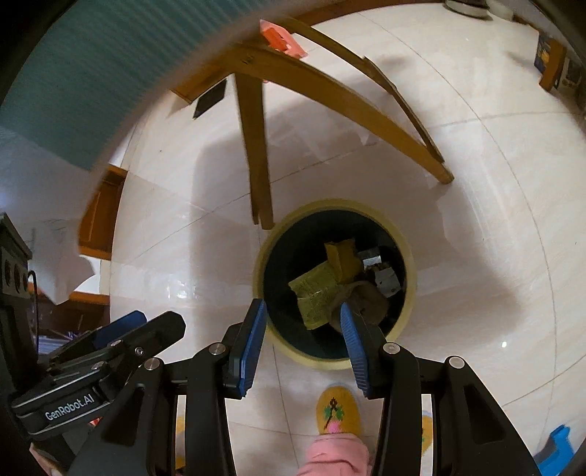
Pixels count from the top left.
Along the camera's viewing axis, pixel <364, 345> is 8.2 centimeters out.
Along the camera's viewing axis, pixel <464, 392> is 5.1 centimeters out.
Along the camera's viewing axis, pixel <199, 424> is 4.3 centimeters out.
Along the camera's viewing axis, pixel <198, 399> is 5.2 centimeters out.
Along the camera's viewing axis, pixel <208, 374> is 6.3 centimeters out.
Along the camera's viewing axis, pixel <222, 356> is 7.3 centimeters out.
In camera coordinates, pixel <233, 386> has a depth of 6.4 centimeters.
